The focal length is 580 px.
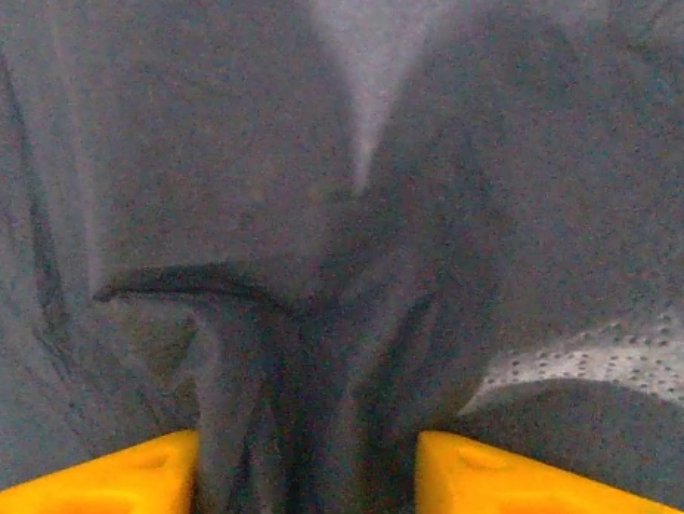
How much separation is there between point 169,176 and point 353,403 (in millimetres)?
45

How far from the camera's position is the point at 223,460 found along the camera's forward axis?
8.0cm

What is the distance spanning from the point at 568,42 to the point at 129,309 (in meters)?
0.078

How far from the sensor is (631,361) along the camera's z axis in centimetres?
8.6

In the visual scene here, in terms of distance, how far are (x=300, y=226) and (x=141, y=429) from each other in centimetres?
4.2

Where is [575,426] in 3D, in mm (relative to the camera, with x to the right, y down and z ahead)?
(34, 25, 87)

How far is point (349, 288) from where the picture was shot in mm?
89

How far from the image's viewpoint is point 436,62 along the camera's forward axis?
0.282 feet

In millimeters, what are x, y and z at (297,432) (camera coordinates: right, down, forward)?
(-7, 28, 92)

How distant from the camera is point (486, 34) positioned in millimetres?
85

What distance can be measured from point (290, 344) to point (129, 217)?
0.108ft

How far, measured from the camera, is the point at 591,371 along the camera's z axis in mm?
87

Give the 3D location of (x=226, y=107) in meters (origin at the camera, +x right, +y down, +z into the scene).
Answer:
(-0.018, -0.023, 0.089)

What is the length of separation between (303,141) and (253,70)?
1.4 cm

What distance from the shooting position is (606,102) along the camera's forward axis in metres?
0.085

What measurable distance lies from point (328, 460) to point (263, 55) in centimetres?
6.3

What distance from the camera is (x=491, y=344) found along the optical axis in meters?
0.083

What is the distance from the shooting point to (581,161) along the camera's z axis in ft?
0.278
